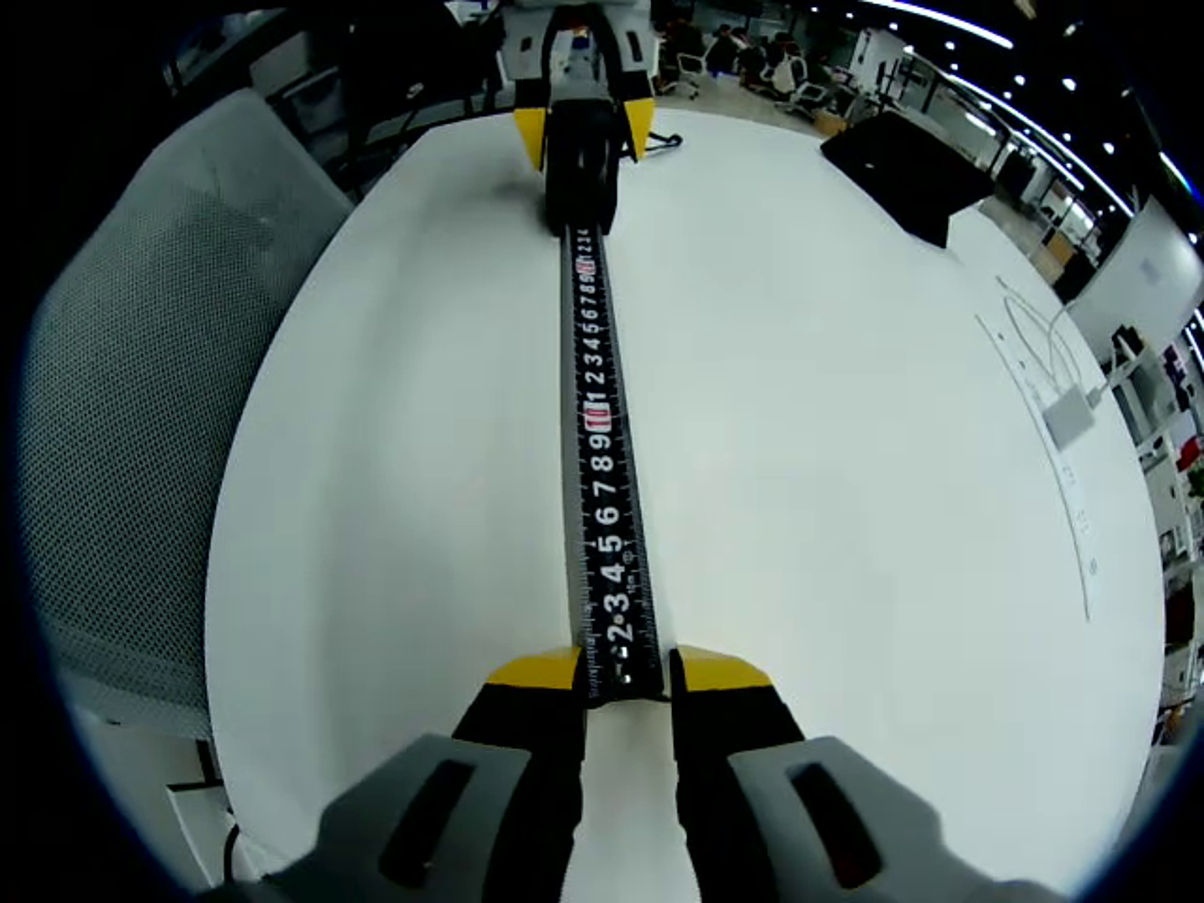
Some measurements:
**Determine the physical width of the black tape measure.**
26mm

